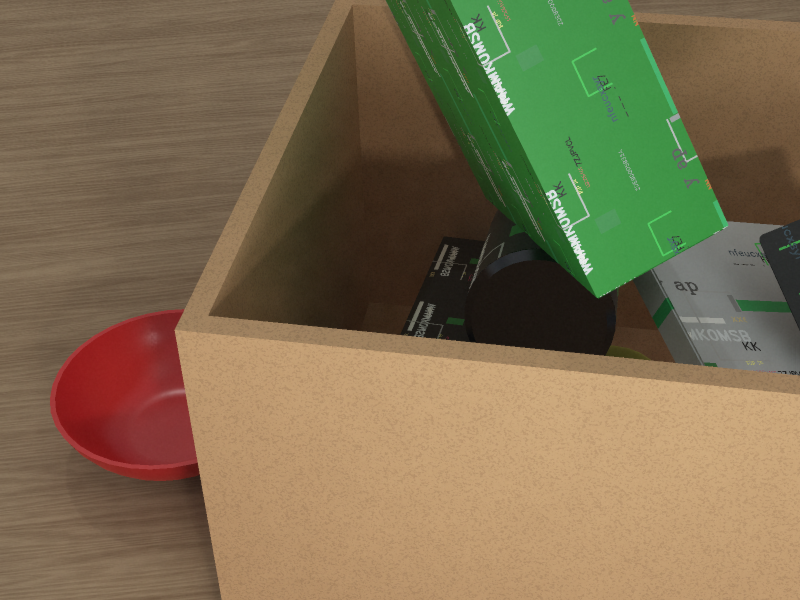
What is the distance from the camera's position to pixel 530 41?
1.767 feet

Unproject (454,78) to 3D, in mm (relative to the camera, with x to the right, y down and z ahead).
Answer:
(25, -102, 634)

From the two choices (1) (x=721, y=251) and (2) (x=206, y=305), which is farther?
(1) (x=721, y=251)

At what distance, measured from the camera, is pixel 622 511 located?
1.899 ft

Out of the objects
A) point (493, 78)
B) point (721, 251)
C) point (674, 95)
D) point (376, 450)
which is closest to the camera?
point (493, 78)

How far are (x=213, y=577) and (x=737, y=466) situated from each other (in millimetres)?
315

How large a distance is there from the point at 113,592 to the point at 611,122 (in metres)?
0.38

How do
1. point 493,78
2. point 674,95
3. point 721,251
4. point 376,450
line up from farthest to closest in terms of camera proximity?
1. point 674,95
2. point 721,251
3. point 376,450
4. point 493,78

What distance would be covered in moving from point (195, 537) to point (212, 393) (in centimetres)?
20.9

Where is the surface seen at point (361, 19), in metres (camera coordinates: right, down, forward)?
(-0.022, -0.159, 0.785)

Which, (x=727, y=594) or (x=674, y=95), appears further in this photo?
(x=674, y=95)

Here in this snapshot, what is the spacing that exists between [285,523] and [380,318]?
29.4cm

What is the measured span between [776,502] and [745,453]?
0.03 meters

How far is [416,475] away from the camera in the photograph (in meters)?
0.59

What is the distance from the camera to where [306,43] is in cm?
120.1

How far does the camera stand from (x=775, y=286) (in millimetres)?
712

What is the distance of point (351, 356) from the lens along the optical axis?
0.55 metres

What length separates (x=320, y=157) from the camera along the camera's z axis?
738 mm

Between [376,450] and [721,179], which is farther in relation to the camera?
[721,179]

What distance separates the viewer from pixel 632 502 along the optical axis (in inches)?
22.62

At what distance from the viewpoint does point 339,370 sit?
0.56 m

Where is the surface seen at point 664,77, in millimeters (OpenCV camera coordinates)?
(148, -124, 771)

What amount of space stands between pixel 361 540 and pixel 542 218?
0.544 feet
